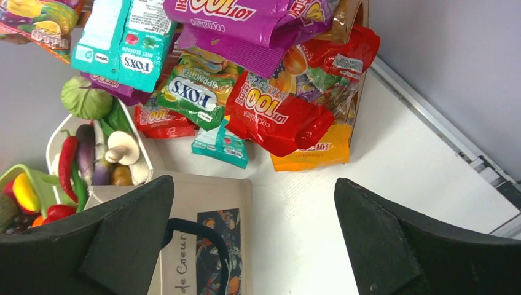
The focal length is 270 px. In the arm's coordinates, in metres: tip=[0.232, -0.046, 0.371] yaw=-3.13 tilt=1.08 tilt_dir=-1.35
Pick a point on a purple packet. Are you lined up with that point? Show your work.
Purple packet: at (252, 29)
Spot straight below the gripper: (329, 189)
Gap right in the picture ~ -0.005 m
Gap up in the picture ~ 0.100 m
Picture right, in the arm's axes = (cos(yaw), sin(yaw)) = (cos(-3.13), sin(-3.13)) = (-1.000, -0.012)
Picture up, in the arm's axes = (-sin(yaw), cos(yaw)) = (0.012, -1.000)
Move = gap right * picture right + gap up * picture up = -0.005 * (-1.000, -0.012) + 0.100 * (0.012, -1.000) = (0.006, -0.100) m
New position = tip + move = (0.232, -0.046) + (0.006, -0.100) = (0.238, -0.146) m
Length of the move = sqrt(0.006**2 + (-0.100)**2) = 0.100 m
Lined up (within 0.02 m)? 0.100 >= 0.02, so no
